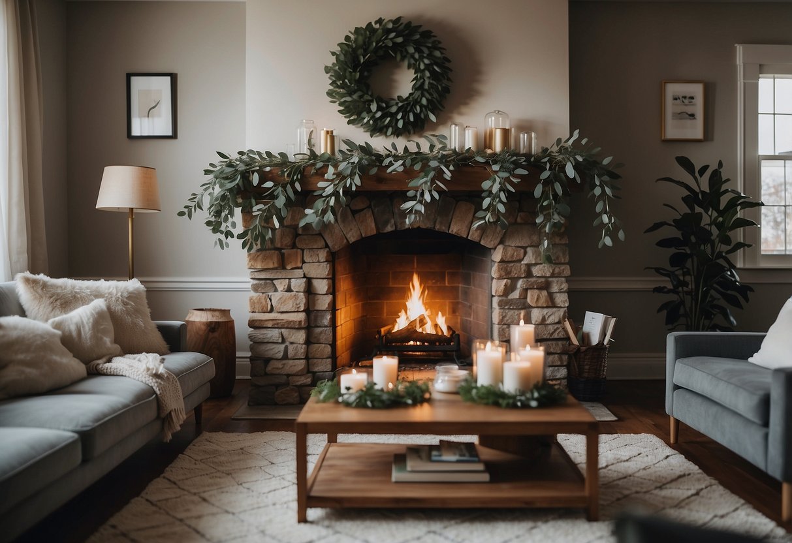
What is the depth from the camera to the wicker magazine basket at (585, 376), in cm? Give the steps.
Opposite edges: (587, 345), (587, 402)
Actual span across the line of sight ≈ 33.6 cm
Apparent span = 402 − 345 = 57 px
Focal length ≈ 580 px
Depth = focal length × actual span ÷ apparent span = 580 × 33.6 ÷ 57 = 341.9 cm
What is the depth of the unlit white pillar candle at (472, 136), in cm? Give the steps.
Opposite edges: (471, 126), (471, 149)
Actual span across the line of sight ≈ 13.6 cm
Apparent span = 149 − 126 = 23 px
Depth = focal length × actual span ÷ apparent span = 580 × 13.6 ÷ 23 = 343.0 cm
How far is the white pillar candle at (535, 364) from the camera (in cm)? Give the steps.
Opposite edges: (533, 347), (533, 385)
Actual span across the line of sight ≈ 13.3 cm
Apparent span = 385 − 347 = 38 px
Depth = focal length × actual span ÷ apparent span = 580 × 13.3 ÷ 38 = 203.0 cm
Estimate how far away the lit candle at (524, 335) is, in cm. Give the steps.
Opposite edges: (521, 319), (521, 349)
Actual span across the line of sight ≈ 11.3 cm
Apparent span = 349 − 319 = 30 px
Depth = focal length × actual span ÷ apparent span = 580 × 11.3 ÷ 30 = 218.5 cm
